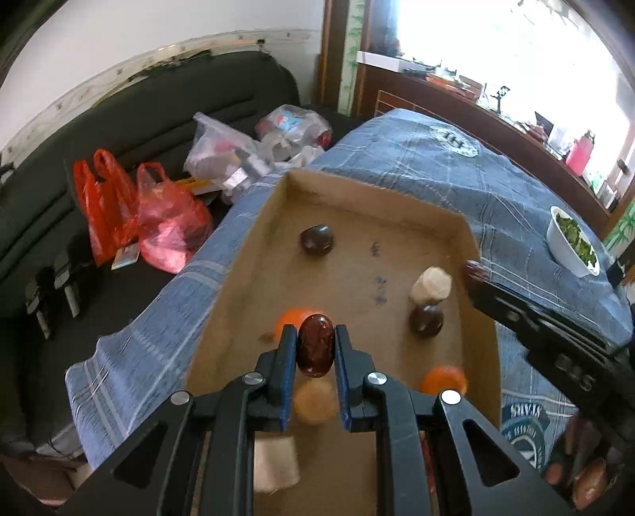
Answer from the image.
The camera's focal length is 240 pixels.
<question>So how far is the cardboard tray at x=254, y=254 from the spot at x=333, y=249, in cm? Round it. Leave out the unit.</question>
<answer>7</answer>
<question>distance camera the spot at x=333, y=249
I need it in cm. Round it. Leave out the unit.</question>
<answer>22</answer>
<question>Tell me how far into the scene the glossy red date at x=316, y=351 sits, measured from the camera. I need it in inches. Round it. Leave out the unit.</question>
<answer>4</answer>
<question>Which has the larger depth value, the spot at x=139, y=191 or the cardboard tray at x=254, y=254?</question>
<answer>spot at x=139, y=191</answer>
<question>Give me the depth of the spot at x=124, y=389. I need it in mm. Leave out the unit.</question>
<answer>120</answer>
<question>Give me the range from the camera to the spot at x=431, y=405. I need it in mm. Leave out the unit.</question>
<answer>67</answer>
